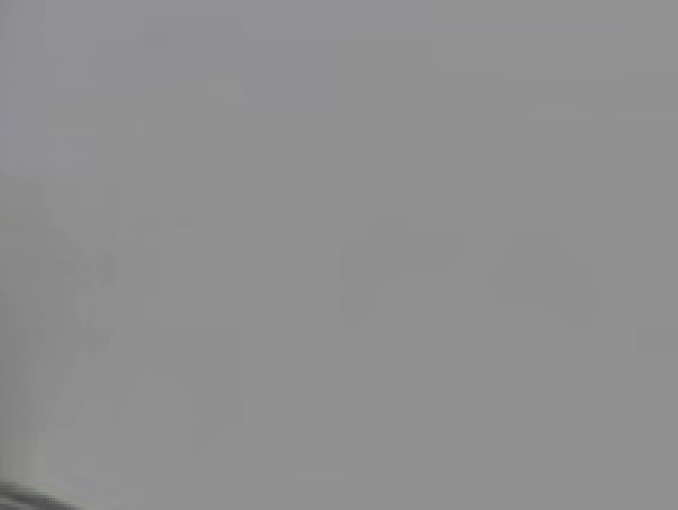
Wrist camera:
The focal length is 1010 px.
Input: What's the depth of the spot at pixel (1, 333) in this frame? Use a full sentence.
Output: The estimated depth of the spot at pixel (1, 333) from the camera is 97.4 centimeters.
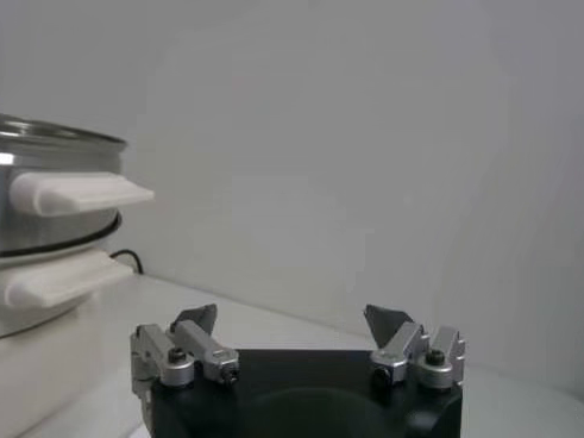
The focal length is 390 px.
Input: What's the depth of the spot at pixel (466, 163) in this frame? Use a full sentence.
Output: The estimated depth of the spot at pixel (466, 163) from the camera is 50.1 centimeters.
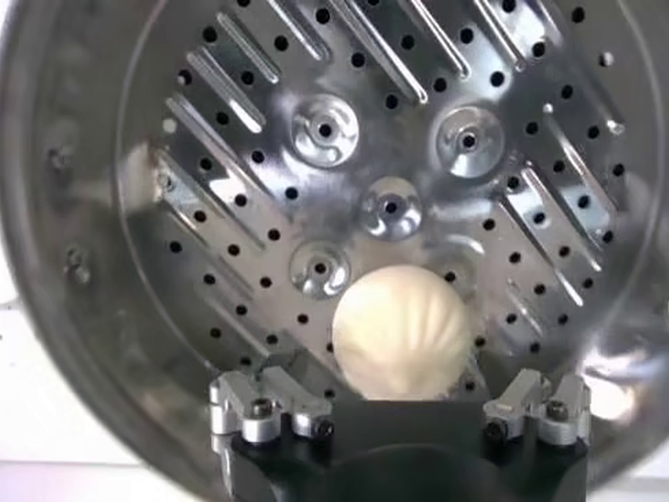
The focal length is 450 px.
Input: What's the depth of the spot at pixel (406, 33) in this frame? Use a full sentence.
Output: The estimated depth of the spot at pixel (406, 33) from the camera is 20.5 centimeters.
